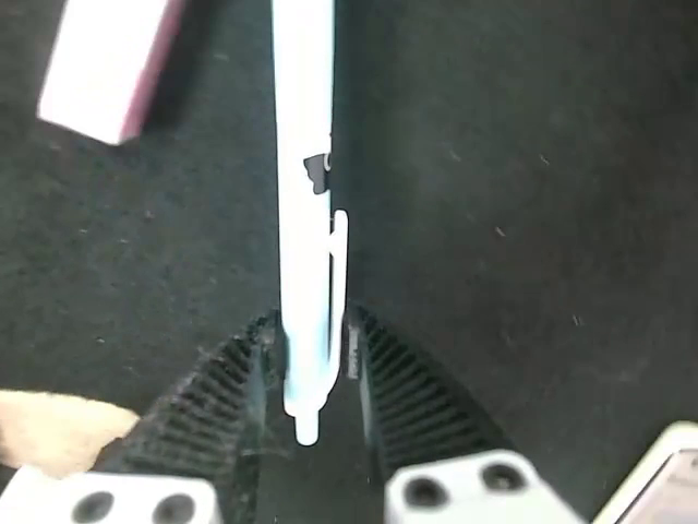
Where along the depth axis is the surface at column 573, row 269, counting from the camera (inches)? Just the number.
6.0
The surface at column 502, row 403 closer than the surface at column 404, row 435? Return a boolean.
false
Work out how far the pale blue plastic pen at pixel column 302, row 164 is from the camera's viewpoint. Measure in inches. Just the number.
4.3
So how much further back is the surface at column 517, row 331 than the surface at column 34, row 270, then (inches)? Just the number.
0.9
how far is it the pale blue plastic pen at pixel column 302, row 164 to the surface at column 404, row 435
Measure in inches. Just the number.
2.3
Tell me the distance from the camera to the surface at column 567, row 70. Measure in inches. Just the number.
5.0
